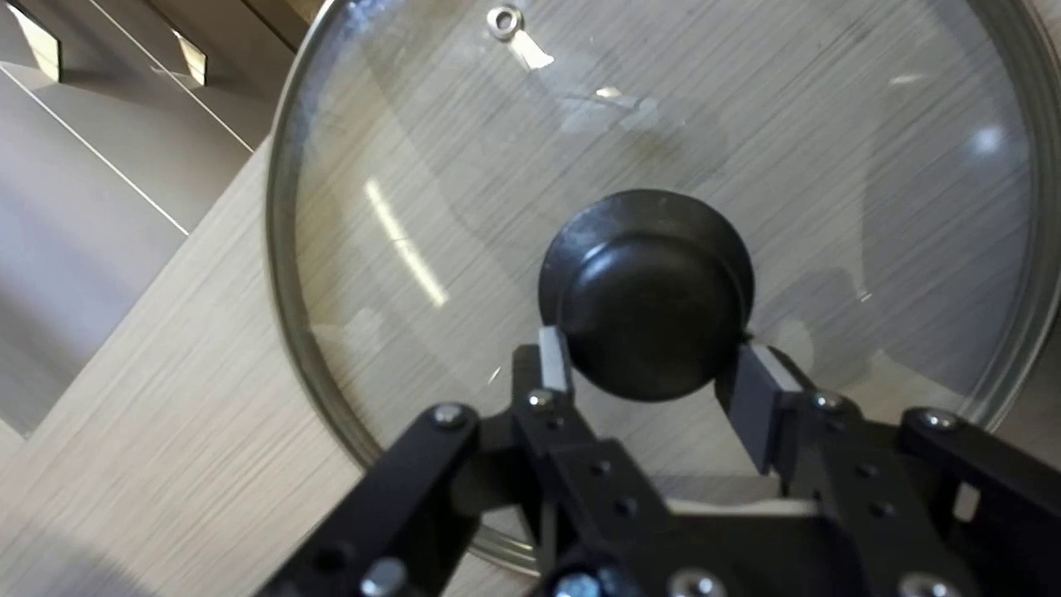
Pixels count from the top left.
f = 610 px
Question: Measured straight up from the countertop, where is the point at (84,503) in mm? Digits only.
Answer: 0

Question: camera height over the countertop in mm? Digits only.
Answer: 203

